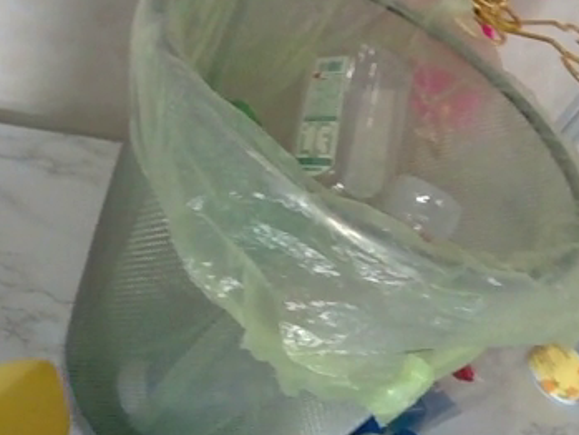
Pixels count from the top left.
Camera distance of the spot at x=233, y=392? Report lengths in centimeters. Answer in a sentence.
Seen from the camera, the spot at x=233, y=392 lies at a depth of 33.7 centimeters.

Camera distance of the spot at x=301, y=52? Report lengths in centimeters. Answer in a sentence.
Seen from the camera, the spot at x=301, y=52 lies at a depth of 45.4 centimeters.

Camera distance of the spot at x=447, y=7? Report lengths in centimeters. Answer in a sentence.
Seen from the camera, the spot at x=447, y=7 lies at a depth of 41.6 centimeters.

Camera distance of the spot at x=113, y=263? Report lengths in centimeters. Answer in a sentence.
Seen from the camera, the spot at x=113, y=263 lies at a depth of 36.3 centimeters.

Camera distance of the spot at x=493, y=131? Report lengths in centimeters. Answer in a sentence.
Seen from the camera, the spot at x=493, y=131 lies at a depth of 42.4 centimeters.

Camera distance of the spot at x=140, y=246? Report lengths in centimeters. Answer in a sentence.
Seen from the camera, the spot at x=140, y=246 lies at a depth of 33.4 centimeters.

